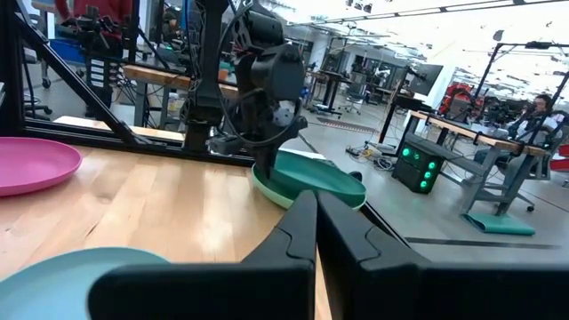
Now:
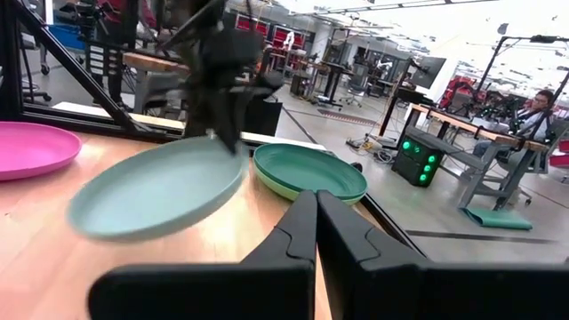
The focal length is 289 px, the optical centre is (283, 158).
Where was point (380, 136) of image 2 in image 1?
[380, 143]
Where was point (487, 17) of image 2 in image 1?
[482, 24]
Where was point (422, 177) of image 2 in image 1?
[423, 183]
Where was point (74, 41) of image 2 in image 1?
[75, 55]
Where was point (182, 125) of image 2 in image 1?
[182, 137]
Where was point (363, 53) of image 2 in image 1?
[361, 61]
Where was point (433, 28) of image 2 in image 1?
[429, 36]
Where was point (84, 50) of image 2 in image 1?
[85, 63]
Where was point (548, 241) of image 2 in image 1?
[550, 246]
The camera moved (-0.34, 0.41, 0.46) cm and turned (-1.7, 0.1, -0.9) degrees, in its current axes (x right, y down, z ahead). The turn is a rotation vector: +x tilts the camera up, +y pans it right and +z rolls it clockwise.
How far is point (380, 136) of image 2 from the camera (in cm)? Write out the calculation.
Same point in image 1: (380, 143)
Lens distortion: small
With the camera's turn undone = (380, 143) rotated by (1.7, -0.1, 0.9) degrees = (380, 136)
Parallax in x = 380 - 380 = 0 px, too small to triangulate
Estimated depth ≈ 462.9 cm
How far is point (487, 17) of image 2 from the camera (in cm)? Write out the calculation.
Same point in image 1: (482, 24)
Lens distortion: small
With the camera's turn undone = (482, 24) rotated by (1.7, -0.1, 0.9) degrees = (486, 17)
Parallax in x = 486 - 487 = -1 px, too small to triangulate
Estimated depth ≈ 448.6 cm
